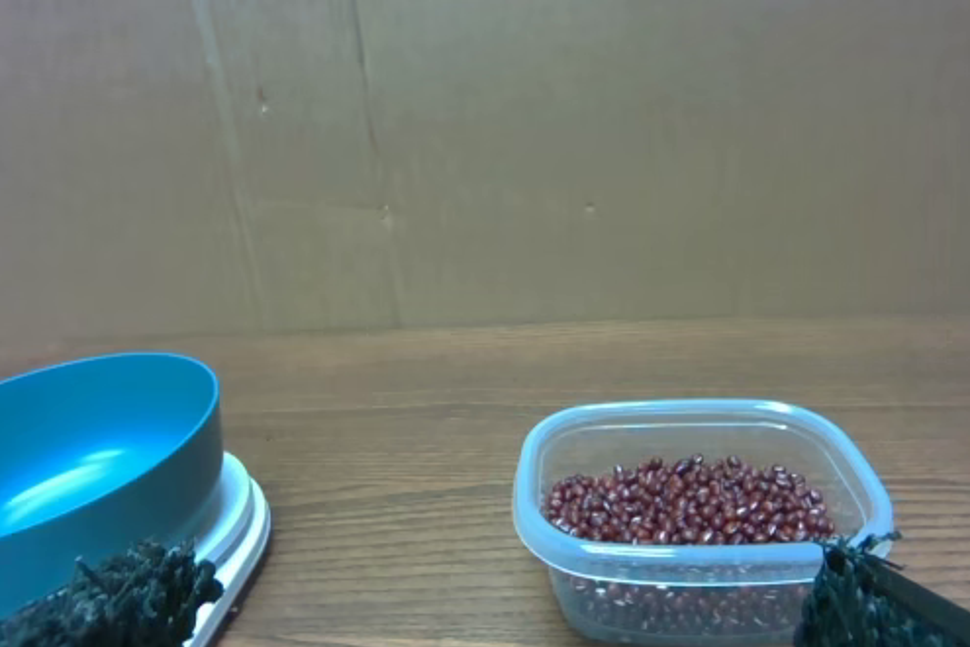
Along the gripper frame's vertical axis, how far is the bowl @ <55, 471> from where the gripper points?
down: 14.9 centimetres
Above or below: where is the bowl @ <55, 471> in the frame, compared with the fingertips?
above
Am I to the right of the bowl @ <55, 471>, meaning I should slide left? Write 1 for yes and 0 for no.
1
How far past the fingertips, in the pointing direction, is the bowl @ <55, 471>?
23.5 centimetres
